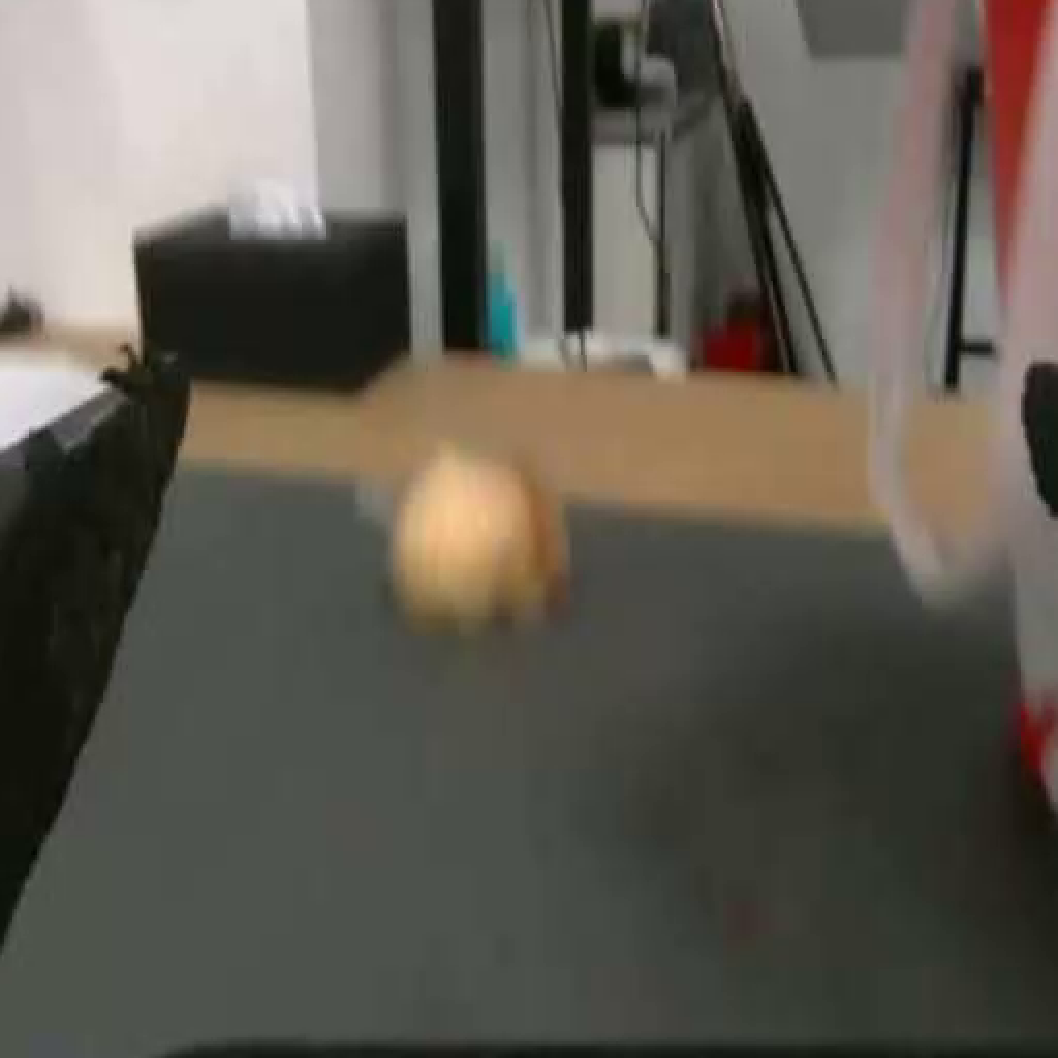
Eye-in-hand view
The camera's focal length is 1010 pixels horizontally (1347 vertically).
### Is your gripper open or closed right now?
My gripper is open.

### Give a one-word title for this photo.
Workspace

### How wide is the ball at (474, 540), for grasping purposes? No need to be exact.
9 cm

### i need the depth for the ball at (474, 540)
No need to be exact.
49 cm

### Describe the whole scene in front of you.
A blurry, rounded, yellowish-tan object is on or just above a dark grey surface, with a light wood-coloured surface behind it. A black box with white tissue sticking out of the top stands further back, near dark vertical posts and what look like tripod legs. Something pale and red is at the right edge.

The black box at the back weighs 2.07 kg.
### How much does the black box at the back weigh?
The black box at the back weighs 2.07 kg.

